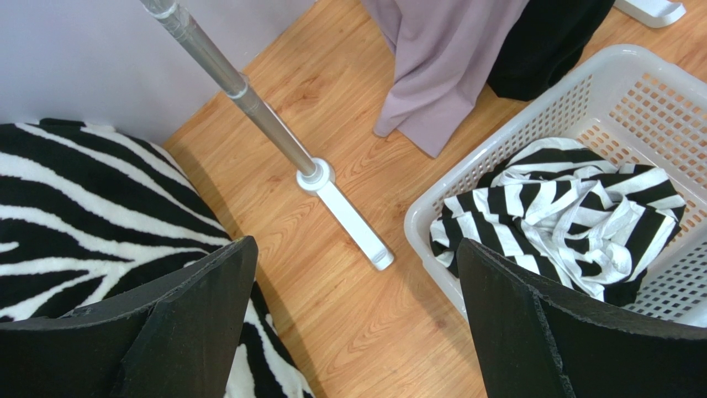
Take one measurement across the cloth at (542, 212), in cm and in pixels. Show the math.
Actual size ≈ 24.0 cm
Edge pixels: (453, 197), (674, 236)
Size in pixels = √((674 − 453)² + (236 − 197)²) = 224 px
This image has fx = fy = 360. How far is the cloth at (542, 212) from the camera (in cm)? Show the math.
Distance from the camera = focal length × actual size ÷ size in pixels = 360 × 24.0 ÷ 224 = 38.6 cm
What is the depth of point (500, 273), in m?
0.105
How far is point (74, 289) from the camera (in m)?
0.368
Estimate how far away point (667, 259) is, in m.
0.428
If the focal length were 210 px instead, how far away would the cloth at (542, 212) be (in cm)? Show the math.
Distance from the camera = focal length × actual size ÷ size in pixels = 210 × 24.0 ÷ 224 = 22.5 cm
